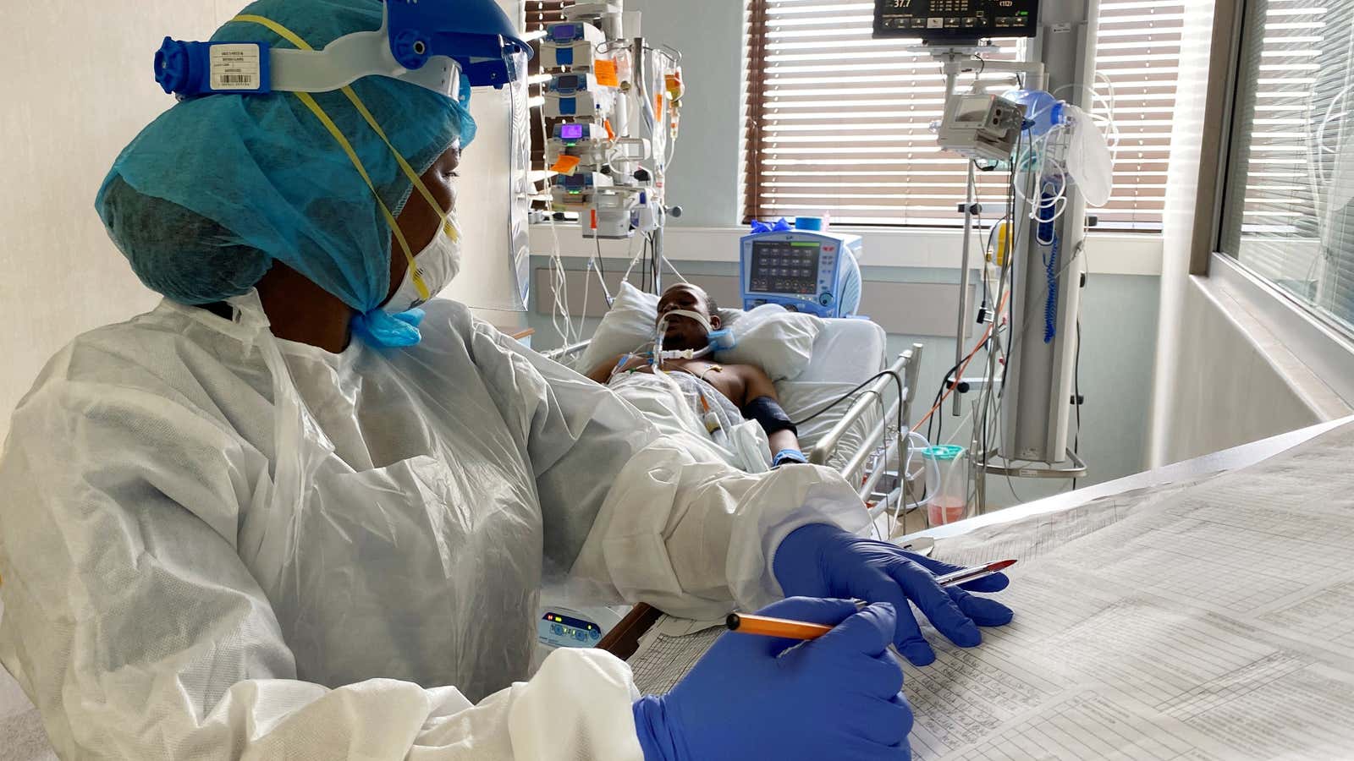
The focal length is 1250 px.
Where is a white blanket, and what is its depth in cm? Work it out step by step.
Pixel: (690, 414)
Opposite edges: (618, 374), (769, 457)
Apparent size = √((769 − 618)² + (457 − 374)²) = 172 px
Actual size ≈ 45.3 cm
Depth = focal length × actual size ÷ apparent size = 1250 × 45.3 ÷ 172 = 329.2 cm
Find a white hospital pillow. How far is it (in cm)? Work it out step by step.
Pixel: (773, 340)
Opposite edges: (715, 355), (817, 337)
Apparent size = √((817 − 715)² + (355 − 337)²) = 104 px
Actual size ≈ 33.2 cm
Depth = focal length × actual size ÷ apparent size = 1250 × 33.2 ÷ 104 = 399.0 cm
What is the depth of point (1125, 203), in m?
4.905
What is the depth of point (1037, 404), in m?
4.066
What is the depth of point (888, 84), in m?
5.117
